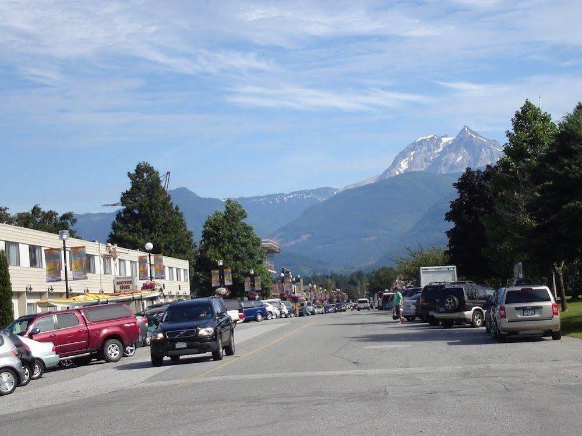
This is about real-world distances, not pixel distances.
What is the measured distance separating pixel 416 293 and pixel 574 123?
74.8ft

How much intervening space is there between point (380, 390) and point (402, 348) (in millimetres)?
9697

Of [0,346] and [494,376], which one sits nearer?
[494,376]

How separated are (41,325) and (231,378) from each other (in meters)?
9.39

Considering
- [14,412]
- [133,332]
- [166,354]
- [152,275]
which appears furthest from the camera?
[152,275]

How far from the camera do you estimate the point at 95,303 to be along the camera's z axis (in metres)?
40.6

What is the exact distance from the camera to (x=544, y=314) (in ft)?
75.7

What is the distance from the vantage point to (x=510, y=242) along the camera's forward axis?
135 ft

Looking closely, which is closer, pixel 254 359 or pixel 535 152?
pixel 254 359

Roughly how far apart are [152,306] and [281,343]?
531 inches

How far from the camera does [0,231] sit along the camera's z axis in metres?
44.9

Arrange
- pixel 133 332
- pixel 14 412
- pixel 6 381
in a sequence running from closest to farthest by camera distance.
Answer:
pixel 14 412
pixel 6 381
pixel 133 332

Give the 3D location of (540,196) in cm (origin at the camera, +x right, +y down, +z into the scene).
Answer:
(904, -78, 2736)

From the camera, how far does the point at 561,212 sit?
25438mm

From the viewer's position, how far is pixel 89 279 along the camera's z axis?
5825 centimetres

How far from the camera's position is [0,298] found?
3850cm

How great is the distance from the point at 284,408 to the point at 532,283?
15537 mm

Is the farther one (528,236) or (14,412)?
(528,236)

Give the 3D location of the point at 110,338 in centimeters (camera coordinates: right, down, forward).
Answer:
(-600, 402, 2517)

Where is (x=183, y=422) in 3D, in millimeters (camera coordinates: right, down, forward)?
(-1582, 3009, 11078)

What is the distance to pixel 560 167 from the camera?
85.7ft

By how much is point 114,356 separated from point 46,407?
10857mm

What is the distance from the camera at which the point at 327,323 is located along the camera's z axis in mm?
47438
